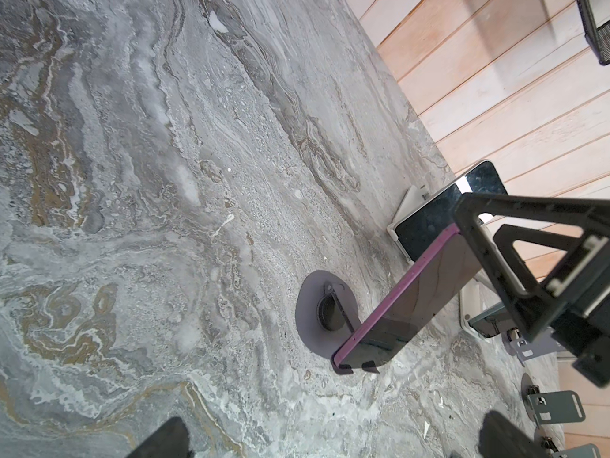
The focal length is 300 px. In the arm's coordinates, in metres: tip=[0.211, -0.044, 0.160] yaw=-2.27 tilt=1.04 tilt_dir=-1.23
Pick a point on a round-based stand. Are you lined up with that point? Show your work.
Round-based stand: pixel (320, 321)
Spot straight below the gripper: (181, 410)
Error right in the picture ≈ 0.119 m
Error up in the picture ≈ 0.070 m
Picture right, in the arm's axes = (cos(yaw), sin(yaw)) = (cos(-2.27), sin(-2.27)) = (-0.644, -0.765)
Picture up, in the arm's axes = (-sin(yaw), cos(yaw)) = (0.765, -0.644)
Move = error right · picture right + error up · picture up = 0.119 · (-0.644, -0.765) + 0.070 · (0.765, -0.644) = (-0.023, -0.136) m
Goal = tip + move = (0.211, -0.044) + (-0.023, -0.136) = (0.188, -0.180) m
Length of the move = √((-0.023)² + (-0.136)²) = 0.138 m
Lined up (within 0.02 m)? 0.138 ≥ 0.02, so no
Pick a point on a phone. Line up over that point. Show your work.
Phone: pixel (446, 266)
Spot straight below the gripper: (181, 410)
Error right in the picture ≈ 0.123 m
Error up in the picture ≈ 0.087 m
Picture right, in the arm's axes = (cos(yaw), sin(yaw)) = (cos(-2.27), sin(-2.27)) = (-0.644, -0.765)
Picture up, in the arm's axes = (-sin(yaw), cos(yaw)) = (0.765, -0.644)
Move = error right · picture right + error up · picture up = 0.123 · (-0.644, -0.765) + 0.087 · (0.765, -0.644) = (-0.013, -0.150) m
Goal = tip + move = (0.211, -0.044) + (-0.013, -0.150) = (0.198, -0.194) m
Length of the move = √((-0.013)² + (-0.150)²) = 0.151 m
Lined up to begin with (within 0.02 m)? 0.151 ≥ 0.02, so no
